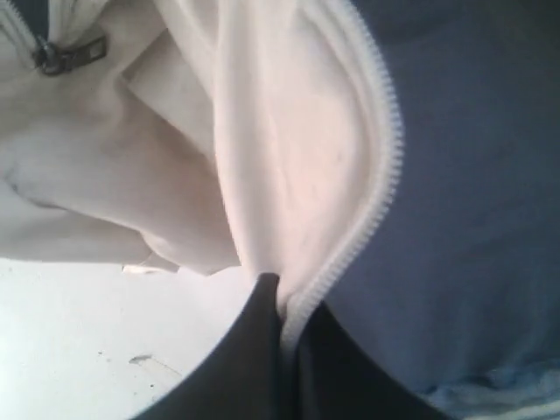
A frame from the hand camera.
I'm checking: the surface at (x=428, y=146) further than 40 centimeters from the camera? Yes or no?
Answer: no
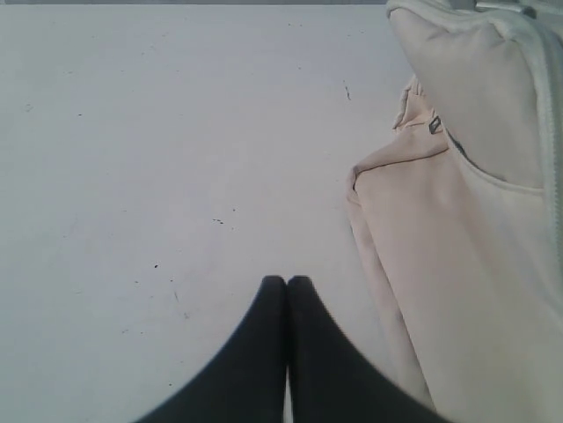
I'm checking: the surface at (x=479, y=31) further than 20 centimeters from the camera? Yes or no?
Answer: no
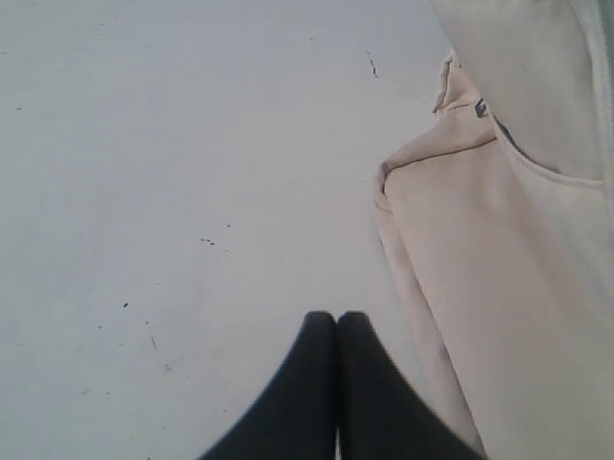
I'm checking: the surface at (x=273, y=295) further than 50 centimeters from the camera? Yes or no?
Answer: no
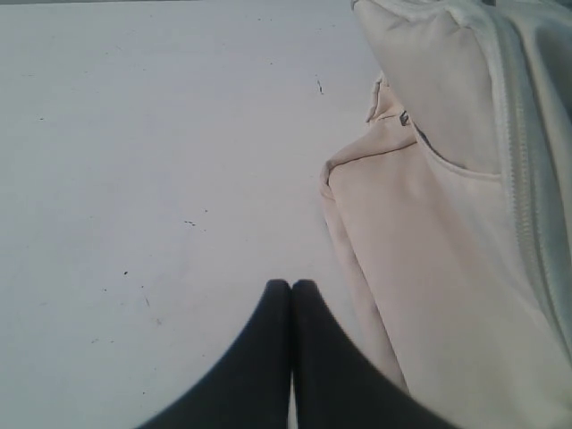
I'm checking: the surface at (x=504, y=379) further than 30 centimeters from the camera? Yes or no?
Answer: no
